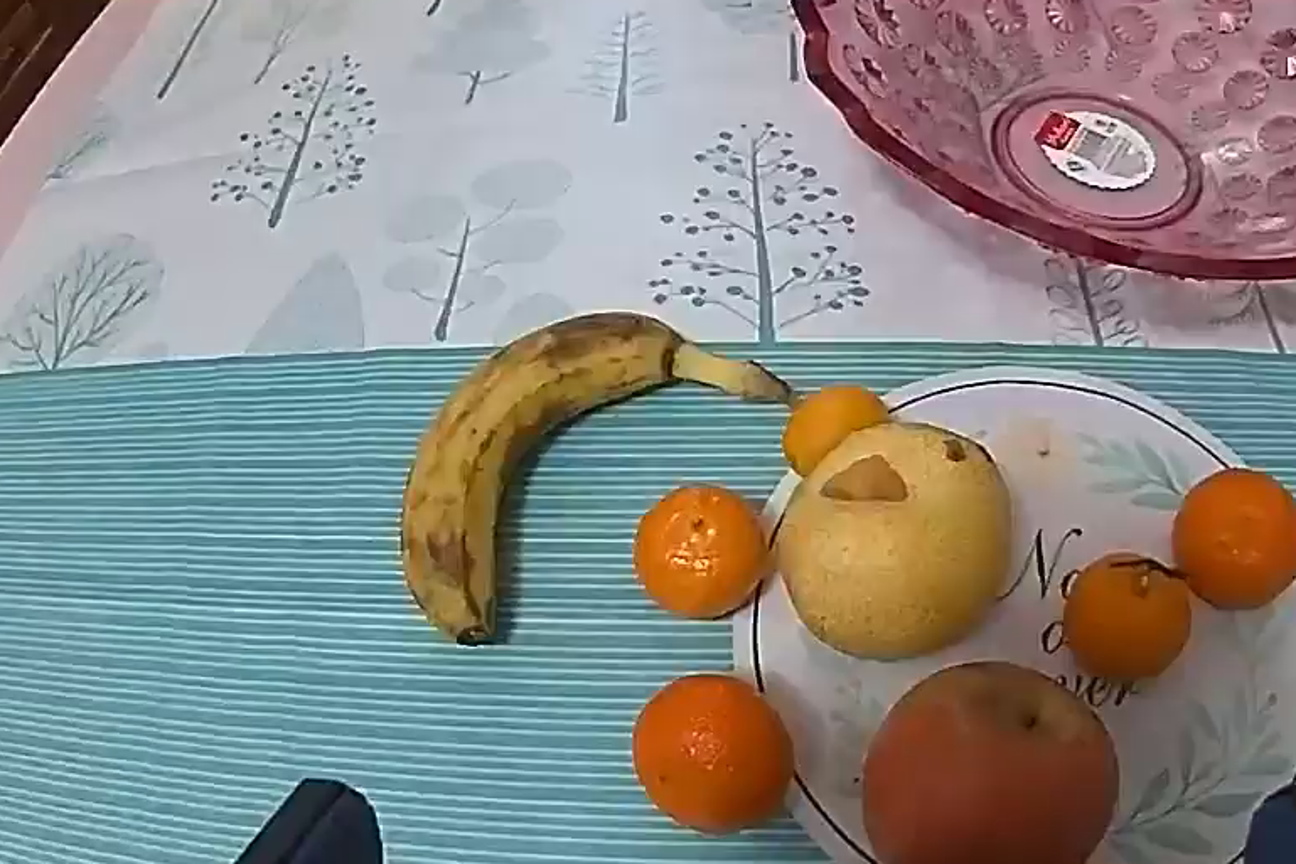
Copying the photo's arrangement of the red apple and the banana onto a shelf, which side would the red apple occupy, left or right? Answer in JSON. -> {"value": "right"}
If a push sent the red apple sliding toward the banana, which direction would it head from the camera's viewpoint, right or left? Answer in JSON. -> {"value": "left"}
